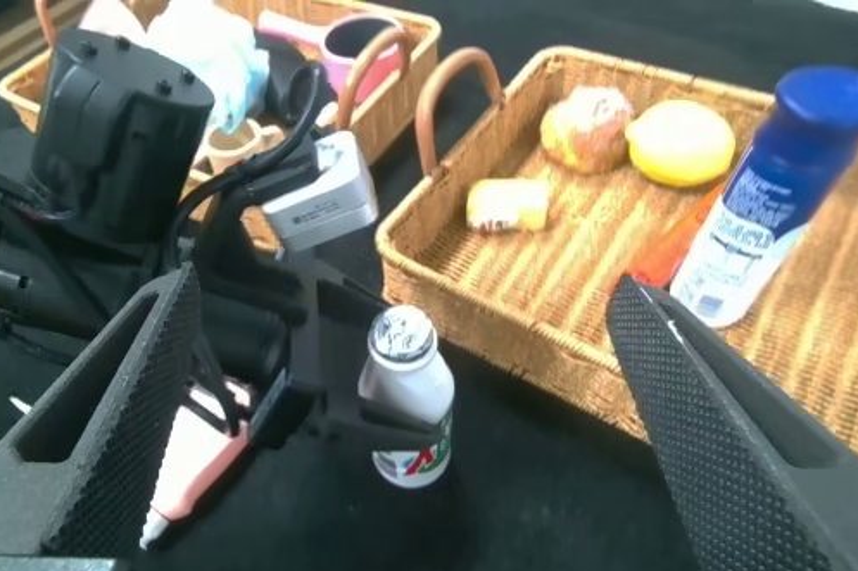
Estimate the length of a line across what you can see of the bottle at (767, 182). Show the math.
True span: about 4.8 cm
Edges: (739, 162), (811, 215)
Apparent span = sqrt((811 - 739)^2 + (215 - 162)^2) = 89 px
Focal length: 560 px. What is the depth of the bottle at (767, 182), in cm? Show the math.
Distance from the camera = focal length * true span / apparent span = 560 * 4.8 / 89 = 30.2 cm
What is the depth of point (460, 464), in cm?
37.1
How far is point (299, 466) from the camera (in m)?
0.384
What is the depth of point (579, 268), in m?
0.446
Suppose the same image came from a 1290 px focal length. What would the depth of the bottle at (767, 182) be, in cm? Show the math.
Distance from the camera = focal length * true span / apparent span = 1290 * 4.8 / 89 = 69.6 cm
